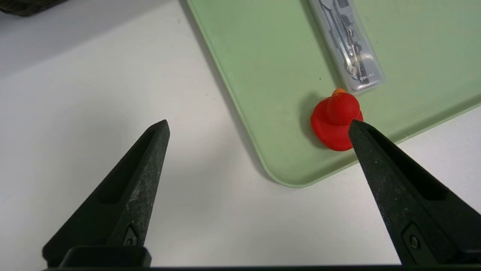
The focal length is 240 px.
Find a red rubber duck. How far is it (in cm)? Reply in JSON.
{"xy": [338, 109], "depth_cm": 19.9}
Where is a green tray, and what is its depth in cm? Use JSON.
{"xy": [263, 36], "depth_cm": 24.7}
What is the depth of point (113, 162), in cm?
23.8
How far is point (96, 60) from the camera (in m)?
0.248
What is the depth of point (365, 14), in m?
0.246
